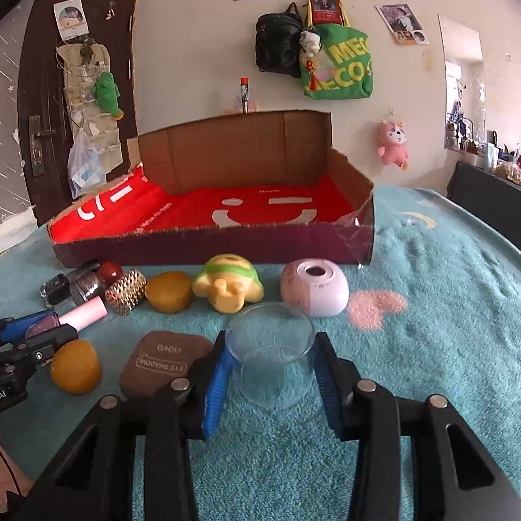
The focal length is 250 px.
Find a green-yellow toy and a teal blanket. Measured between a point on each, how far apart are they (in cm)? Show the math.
Green-yellow toy: at (227, 280), depth ~ 15.2 cm
Teal blanket: at (450, 311), depth ~ 15.0 cm
Offset in the image plane ~ 16.3 cm
Depth offset = 15.2 - 15.0 = 0.2 cm
Total distance = sqrt(offset in the image plane**2 + depth offset**2) = sqrt(16.3**2 + 0.2**2) = 16.3 cm
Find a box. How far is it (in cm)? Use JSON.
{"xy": [180, 209], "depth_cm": 34.2}
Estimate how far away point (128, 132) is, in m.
1.05
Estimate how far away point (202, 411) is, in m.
0.06
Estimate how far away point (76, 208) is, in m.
0.25
